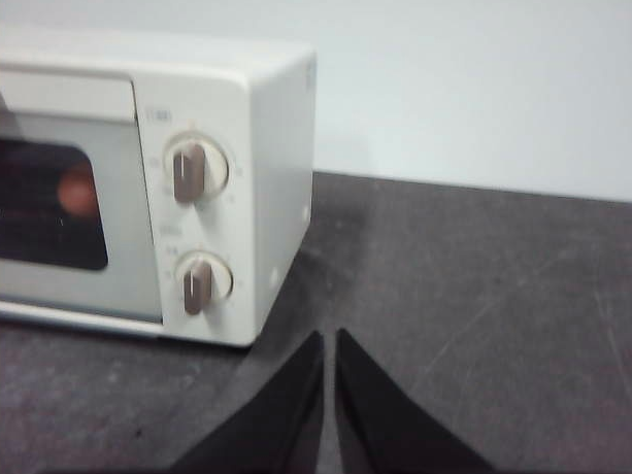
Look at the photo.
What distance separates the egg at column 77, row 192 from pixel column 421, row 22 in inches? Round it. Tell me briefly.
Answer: Estimated: 20 inches.
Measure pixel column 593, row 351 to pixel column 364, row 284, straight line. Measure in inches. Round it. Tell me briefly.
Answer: They're about 8 inches apart.
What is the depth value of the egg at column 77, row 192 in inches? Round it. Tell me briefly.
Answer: I'd estimate 11 inches.
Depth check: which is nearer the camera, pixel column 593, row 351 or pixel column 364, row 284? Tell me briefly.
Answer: Looks like pixel column 593, row 351.
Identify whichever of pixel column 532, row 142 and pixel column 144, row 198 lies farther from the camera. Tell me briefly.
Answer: Pixel column 532, row 142, it's more distant.
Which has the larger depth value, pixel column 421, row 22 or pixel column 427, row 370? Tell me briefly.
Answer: pixel column 421, row 22
